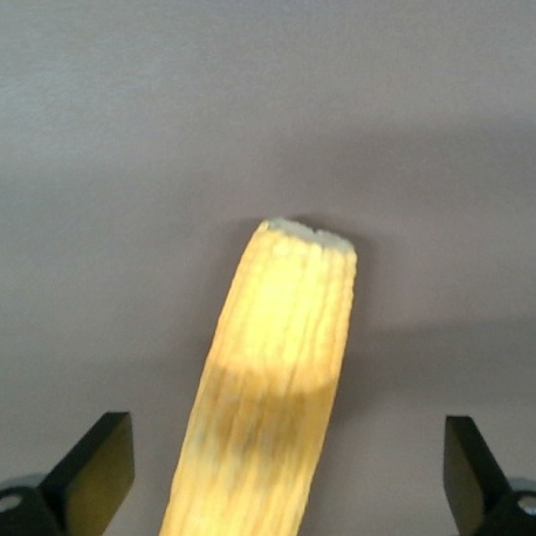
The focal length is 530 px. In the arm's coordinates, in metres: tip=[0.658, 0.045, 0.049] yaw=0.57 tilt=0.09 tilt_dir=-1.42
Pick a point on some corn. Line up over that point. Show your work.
Corn: pixel (277, 372)
Where the gripper would land: (296, 408)
Offset right in the picture ≈ -0.006 m
Offset up in the picture ≈ 0.012 m
Picture right, in the arm's axes = (cos(yaw), sin(yaw)) = (cos(0.57), sin(0.57)) = (0.842, 0.540)
Picture up, in the arm's axes = (-sin(yaw), cos(yaw)) = (-0.540, 0.842)
Move = offset right * picture right + offset up * picture up = -0.006 * (0.842, 0.540) + 0.012 * (-0.540, 0.842) = (-0.012, 0.007) m
Goal = tip + move = (0.658, 0.045) + (-0.012, 0.007) = (0.646, 0.052) m
Length of the move = sqrt((-0.012)^2 + 0.007^2) = 0.014 m
Lined up to begin with (within 0.02 m)? 0.014 < 0.02, so yes
